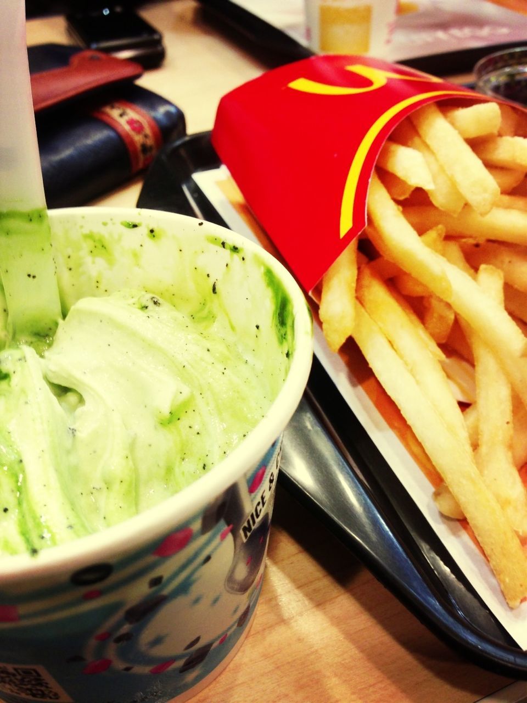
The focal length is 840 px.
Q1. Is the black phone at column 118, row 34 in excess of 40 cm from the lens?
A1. Yes.

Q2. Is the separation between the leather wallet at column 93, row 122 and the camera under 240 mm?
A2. No.

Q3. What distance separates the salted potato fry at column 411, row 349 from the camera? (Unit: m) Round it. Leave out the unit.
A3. 0.33

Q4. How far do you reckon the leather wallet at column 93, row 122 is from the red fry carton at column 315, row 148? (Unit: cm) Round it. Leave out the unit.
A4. 16

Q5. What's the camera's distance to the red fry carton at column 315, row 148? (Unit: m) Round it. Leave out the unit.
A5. 0.38

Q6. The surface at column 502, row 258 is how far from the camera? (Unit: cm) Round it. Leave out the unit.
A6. 36

